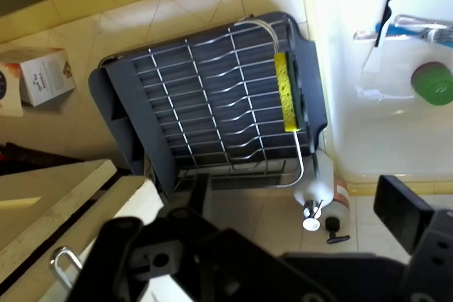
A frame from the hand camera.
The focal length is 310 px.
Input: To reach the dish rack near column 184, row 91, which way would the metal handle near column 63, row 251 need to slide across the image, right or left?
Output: right
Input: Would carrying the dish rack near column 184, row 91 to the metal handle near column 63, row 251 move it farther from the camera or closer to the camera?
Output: closer
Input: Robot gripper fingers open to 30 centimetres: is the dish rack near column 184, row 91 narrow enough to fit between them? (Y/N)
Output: N
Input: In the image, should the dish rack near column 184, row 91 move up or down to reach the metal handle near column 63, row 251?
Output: down
